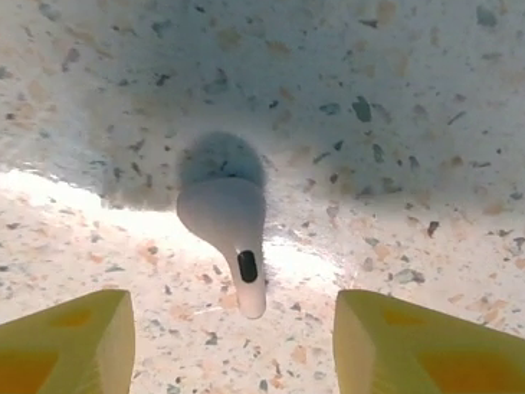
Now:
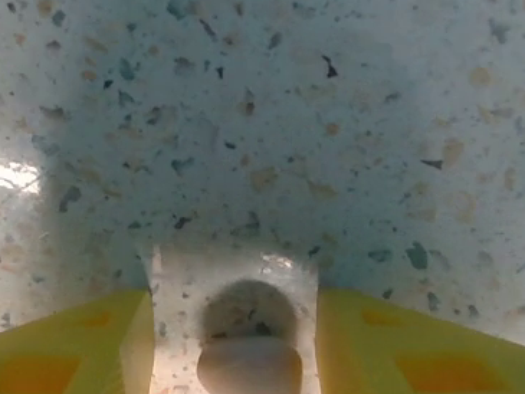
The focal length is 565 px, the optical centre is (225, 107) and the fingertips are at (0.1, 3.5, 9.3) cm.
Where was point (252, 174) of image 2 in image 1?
[219, 35]
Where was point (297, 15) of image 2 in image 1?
out of view
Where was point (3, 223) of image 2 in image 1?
[17, 83]
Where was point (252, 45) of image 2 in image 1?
out of view
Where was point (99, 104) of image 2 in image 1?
out of view
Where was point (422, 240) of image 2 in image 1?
[364, 94]
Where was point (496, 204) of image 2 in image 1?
[426, 60]
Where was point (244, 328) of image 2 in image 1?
[218, 178]
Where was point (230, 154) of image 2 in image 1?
[200, 17]
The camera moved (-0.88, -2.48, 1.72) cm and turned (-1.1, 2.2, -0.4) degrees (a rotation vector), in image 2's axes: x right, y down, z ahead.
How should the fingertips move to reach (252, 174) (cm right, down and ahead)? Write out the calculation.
Same point in image 1: (219, 35)
Lens distortion: small
Corrected for the turn = (219, 35) rotated by (1.1, -2.2, 0.4) degrees = (198, 24)
Shift in y = 24 - 174 = -150 px
Pixels from centre = 24 - 107 = -83 px
Depth = (focal length * move down - pixels from centre * move ahead) / shift = (565 * (-2.48) - (-83) * 1.72) / (-150) = (-1401.2 - (-142.76)) / (-150) = -1258.44 / (-150) = 8.4 cm
Right of the camera = (x - centre x) * depth / focal length = (252 - 225) * 8.4 / 565 = 0.4 cm
Down from the camera = (y - centre y) * depth / focal length = (174 - 107) * 8.4 / 565 = 1.0 cm
From the fingertips = (right, down, depth) - fingertips = (0.4, 1.0, 8.4) - (0.1, 3.5, 9.3) = (0.3, -2.5, -0.9) cm
If I closed now, would that point be between the fingertips? no
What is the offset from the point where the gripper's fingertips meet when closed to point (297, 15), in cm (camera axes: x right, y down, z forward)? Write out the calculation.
Same point in image 1: out of view, so can't triangulate
Depth ≈ 7.5 cm
Right of the camera = (x - centre x) * depth / focal length = (297 - 225) * 7.5 / 565 = 1.0 cm
Down from the camera = (y - centre y) * depth / focal length = (15 - 107) * 7.5 / 565 = -1.2 cm
From the fingertips = (right, down, depth) - fingertips = (1.0, -1.2, 7.5) - (0.1, 3.5, 9.3) = (0.9, -4.7, -1.8) cm
If I closed now, would that point be between the fingertips? no
